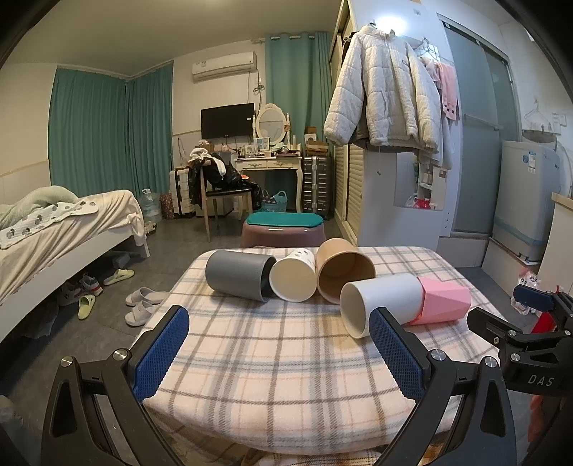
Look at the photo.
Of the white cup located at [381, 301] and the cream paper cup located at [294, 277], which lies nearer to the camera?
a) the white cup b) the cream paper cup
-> a
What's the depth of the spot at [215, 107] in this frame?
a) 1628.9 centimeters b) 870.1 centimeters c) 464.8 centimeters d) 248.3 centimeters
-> d
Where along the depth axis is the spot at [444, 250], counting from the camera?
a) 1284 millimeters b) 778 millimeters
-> a
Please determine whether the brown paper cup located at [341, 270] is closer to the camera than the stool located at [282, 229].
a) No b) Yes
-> b
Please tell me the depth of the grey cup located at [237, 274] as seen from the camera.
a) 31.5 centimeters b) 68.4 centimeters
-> a
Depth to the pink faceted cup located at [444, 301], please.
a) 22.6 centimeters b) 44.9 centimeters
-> a
